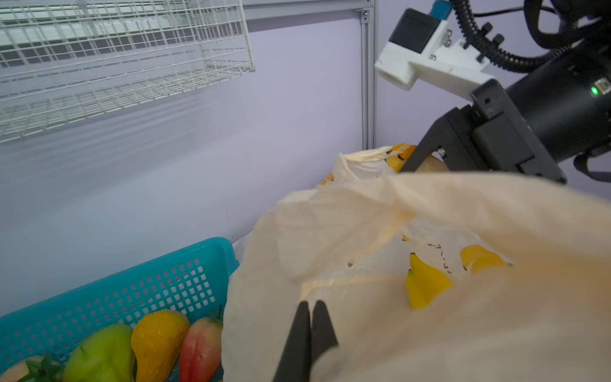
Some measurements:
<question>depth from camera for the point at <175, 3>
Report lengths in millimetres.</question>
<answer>327 millimetres</answer>
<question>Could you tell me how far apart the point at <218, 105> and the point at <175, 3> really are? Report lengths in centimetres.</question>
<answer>15 centimetres</answer>
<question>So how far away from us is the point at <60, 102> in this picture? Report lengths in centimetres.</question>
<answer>29 centimetres</answer>
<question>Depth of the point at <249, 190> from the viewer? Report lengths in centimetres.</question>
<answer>53 centimetres</answer>
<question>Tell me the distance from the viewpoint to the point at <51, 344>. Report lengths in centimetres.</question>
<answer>33 centimetres</answer>
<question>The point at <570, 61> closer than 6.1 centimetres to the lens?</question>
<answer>no</answer>
